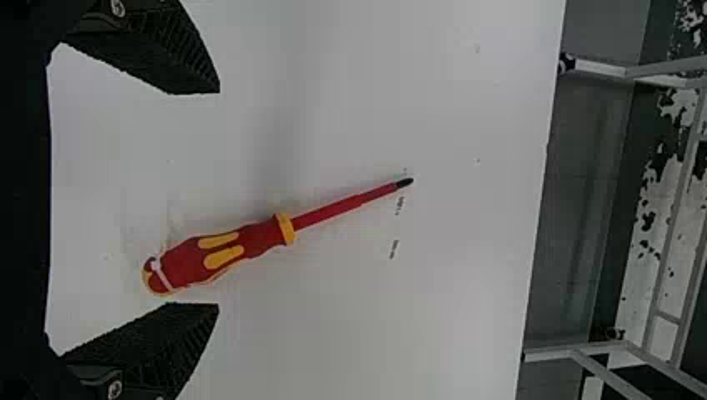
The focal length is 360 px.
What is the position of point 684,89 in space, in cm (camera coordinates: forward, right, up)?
(120.2, 110.8, 36.7)

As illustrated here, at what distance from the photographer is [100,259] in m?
0.244

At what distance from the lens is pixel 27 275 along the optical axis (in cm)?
9.6

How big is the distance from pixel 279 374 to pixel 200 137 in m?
0.195

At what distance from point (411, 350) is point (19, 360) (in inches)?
11.25

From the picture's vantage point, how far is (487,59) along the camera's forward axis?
0.289 m

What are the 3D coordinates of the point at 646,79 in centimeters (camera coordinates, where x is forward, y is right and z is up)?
(115.4, 94.2, 38.5)

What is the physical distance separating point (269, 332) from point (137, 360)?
15.2 centimetres

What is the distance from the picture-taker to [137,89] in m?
0.232

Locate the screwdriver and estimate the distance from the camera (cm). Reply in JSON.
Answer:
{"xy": [187, 264], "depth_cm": 23.0}

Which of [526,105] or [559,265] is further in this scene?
[559,265]

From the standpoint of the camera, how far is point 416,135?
0.285m

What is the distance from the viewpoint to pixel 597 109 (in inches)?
48.38

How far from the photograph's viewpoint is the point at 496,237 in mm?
321

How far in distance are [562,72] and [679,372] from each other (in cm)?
107.7

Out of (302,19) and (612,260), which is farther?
(612,260)

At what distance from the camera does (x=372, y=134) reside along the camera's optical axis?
276 millimetres

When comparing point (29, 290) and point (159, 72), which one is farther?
point (159, 72)
